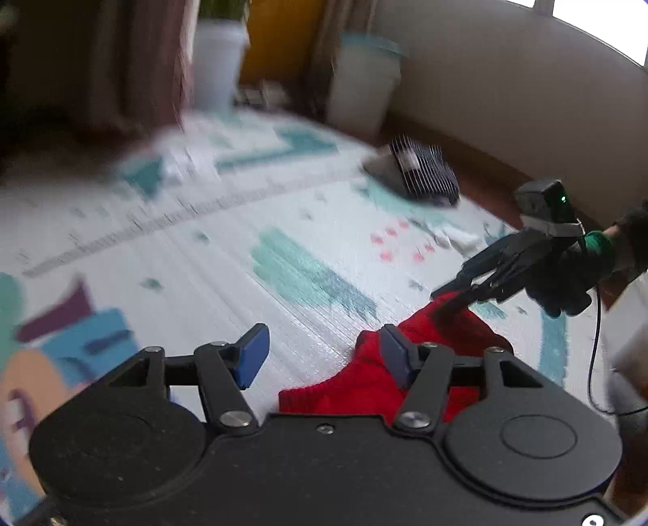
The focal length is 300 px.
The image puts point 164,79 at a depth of 42.4 cm.
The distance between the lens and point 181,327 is 28.4 cm.
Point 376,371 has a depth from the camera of 25.4 cm.
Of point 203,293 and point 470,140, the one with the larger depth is point 470,140.
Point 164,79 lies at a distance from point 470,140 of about 141.5 cm.
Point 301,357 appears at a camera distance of 29.5 cm.
